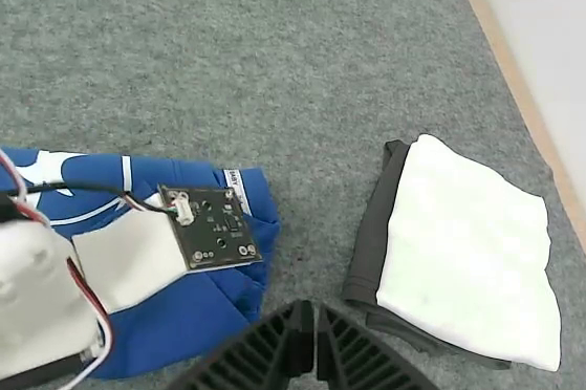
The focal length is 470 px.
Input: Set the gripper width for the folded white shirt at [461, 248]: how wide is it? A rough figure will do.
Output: 14 centimetres
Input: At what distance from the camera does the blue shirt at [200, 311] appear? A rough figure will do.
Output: 29 centimetres
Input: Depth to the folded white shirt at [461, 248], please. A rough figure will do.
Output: 38 centimetres
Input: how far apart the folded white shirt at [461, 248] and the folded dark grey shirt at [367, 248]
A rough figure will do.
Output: 8 centimetres
